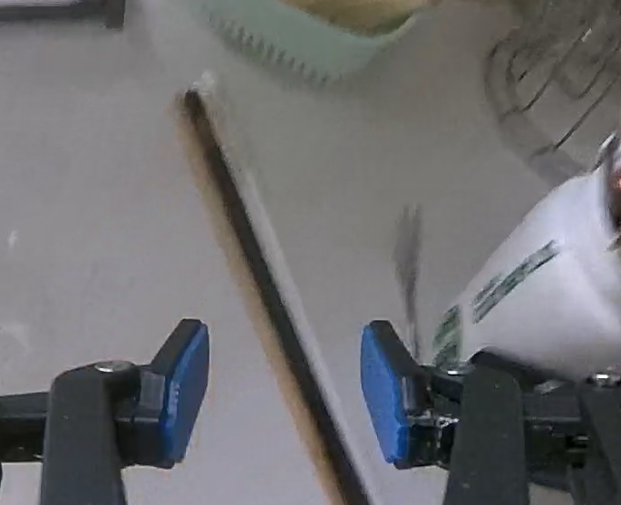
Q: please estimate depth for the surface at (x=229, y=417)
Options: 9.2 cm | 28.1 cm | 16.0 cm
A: 28.1 cm
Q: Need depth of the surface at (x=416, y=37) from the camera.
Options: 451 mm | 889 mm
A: 451 mm
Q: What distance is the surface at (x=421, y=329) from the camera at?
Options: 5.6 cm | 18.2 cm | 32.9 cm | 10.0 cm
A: 32.9 cm
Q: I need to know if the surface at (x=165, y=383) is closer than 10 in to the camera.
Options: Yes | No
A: Yes
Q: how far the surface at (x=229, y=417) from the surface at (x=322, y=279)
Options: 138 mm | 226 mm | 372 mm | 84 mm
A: 84 mm
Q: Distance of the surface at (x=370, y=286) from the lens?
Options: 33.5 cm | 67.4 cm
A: 33.5 cm
